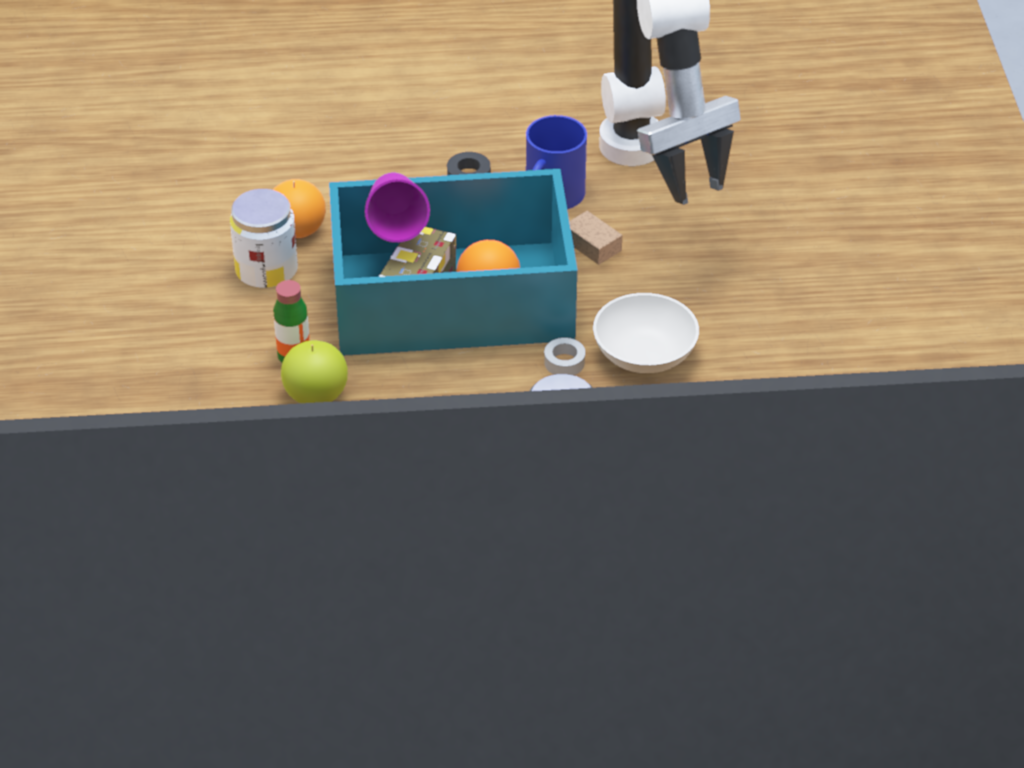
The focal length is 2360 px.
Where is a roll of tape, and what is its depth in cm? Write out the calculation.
Pixel: (568, 349)
Endpoints: (545, 357), (584, 357)
Apparent size = 584 − 545 = 39 px
Physical size ≈ 4.9 cm
Distance from the camera = focal length × physical size / apparent size = 2360 × 4.9 / 39 = 296.5 cm
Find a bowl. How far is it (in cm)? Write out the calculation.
Pixel: (646, 332)
Endpoints: (594, 333), (698, 333)
Apparent size = 698 − 594 = 104 px
Physical size ≈ 13.1 cm
Distance from the camera = focal length × physical size / apparent size = 2360 × 13.1 / 104 = 297.3 cm
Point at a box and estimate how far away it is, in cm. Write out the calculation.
Pixel: (595, 238)
Endpoints: (569, 221), (615, 253)
Apparent size = √((615 − 569)² + (253 − 221)²) = 56 px
Physical size ≈ 7.6 cm
Distance from the camera = focal length × physical size / apparent size = 2360 × 7.6 / 56 = 320.3 cm
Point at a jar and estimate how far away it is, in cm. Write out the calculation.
Pixel: (263, 238)
Endpoints: (258, 189), (268, 287)
Apparent size = √((268 − 258)² + (287 − 189)²) = 99 px
Physical size ≈ 12.8 cm
Distance from the camera = focal length × physical size / apparent size = 2360 × 12.8 / 99 = 305.1 cm
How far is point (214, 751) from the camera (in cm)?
280.4
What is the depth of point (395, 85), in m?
3.387
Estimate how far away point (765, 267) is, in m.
3.104
